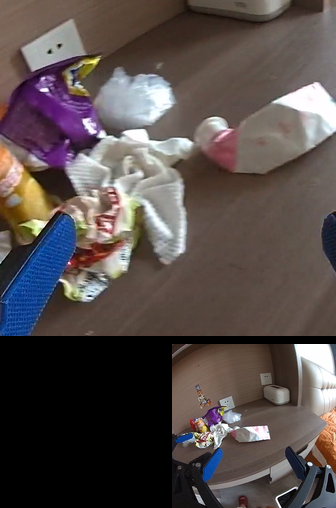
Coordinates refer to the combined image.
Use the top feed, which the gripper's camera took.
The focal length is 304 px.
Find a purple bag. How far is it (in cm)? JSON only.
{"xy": [48, 114], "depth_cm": 23.3}
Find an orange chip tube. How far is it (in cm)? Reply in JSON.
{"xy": [8, 183], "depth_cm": 18.7}
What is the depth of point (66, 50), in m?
0.39
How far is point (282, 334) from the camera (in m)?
0.15
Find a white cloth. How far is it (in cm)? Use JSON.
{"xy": [140, 183], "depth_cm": 22.9}
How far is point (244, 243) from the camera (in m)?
0.20
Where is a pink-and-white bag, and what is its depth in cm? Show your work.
Location: (286, 131)
Opposite edges: (263, 107), (282, 165)
Size in the image = sqrt((282 - 263)^2 + (165 - 107)^2) = 61 px
Actual size ≈ 4.9 cm
Depth = focal length * actual size / size in the image = 304 * 4.9 / 61 = 24.4 cm
